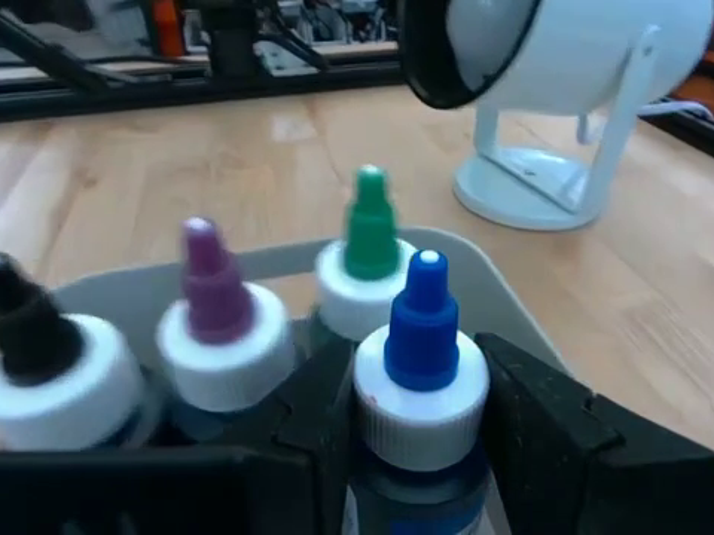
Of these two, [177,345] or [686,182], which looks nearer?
[177,345]

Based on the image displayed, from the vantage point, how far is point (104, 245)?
0.988ft

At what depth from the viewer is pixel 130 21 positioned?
220.0 centimetres

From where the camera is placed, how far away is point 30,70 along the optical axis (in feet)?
1.73

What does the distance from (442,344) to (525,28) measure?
0.580 feet

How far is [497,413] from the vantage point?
8.7 centimetres

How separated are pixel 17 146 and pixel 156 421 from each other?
42.5 centimetres

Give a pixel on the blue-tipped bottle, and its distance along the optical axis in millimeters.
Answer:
[421,373], 84 millimeters

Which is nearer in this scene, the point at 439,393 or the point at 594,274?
the point at 439,393

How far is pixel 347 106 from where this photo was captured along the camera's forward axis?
48.1cm

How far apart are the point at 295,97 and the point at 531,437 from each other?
0.49 meters

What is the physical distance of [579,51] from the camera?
8.64 inches

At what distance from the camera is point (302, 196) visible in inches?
13.51

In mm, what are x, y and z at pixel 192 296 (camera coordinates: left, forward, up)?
(32, 93, -6)

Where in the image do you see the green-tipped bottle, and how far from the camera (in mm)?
(366,268), 111 mm

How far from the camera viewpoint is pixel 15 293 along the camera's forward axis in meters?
0.09

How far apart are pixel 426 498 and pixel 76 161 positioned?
41.0cm

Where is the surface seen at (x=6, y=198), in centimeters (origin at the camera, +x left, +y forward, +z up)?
(25.2, 35.0, 5.0)

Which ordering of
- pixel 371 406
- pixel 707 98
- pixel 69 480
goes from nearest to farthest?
1. pixel 69 480
2. pixel 371 406
3. pixel 707 98
